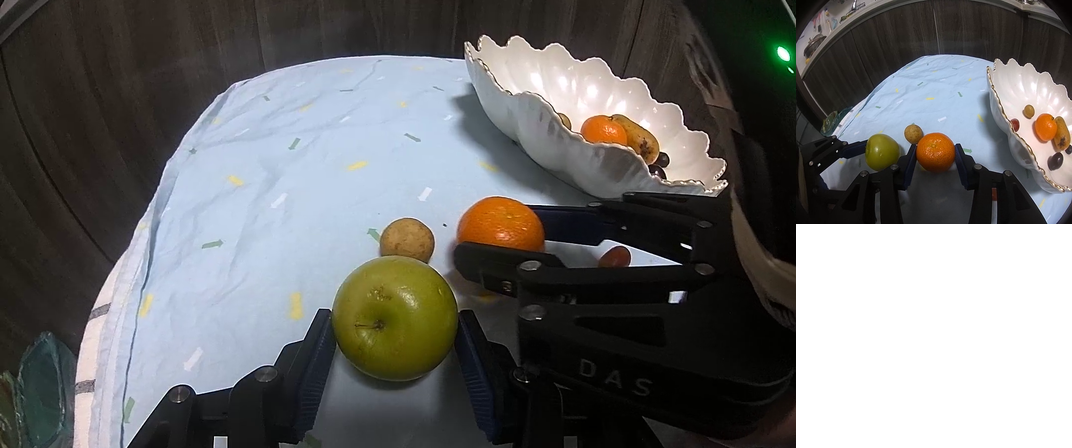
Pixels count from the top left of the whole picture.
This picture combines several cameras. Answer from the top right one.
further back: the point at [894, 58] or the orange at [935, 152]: point at [894, 58]
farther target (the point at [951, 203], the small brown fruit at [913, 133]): small brown fruit at [913, 133]
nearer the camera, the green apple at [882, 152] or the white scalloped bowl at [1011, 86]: green apple
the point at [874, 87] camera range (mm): 536
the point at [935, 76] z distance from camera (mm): 255
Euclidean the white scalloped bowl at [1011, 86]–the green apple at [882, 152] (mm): 260
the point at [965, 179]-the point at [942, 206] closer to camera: point at [965, 179]
